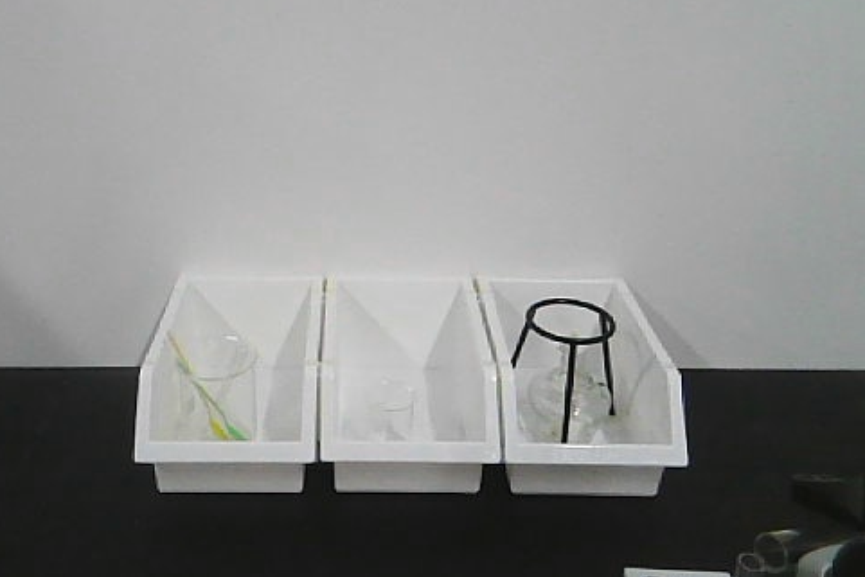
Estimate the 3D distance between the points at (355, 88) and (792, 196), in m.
0.459
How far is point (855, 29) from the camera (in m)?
0.833
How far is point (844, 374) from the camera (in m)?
0.981
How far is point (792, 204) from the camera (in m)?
0.905
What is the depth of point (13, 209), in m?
0.910
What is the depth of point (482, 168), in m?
0.888
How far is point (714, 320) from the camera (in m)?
0.968
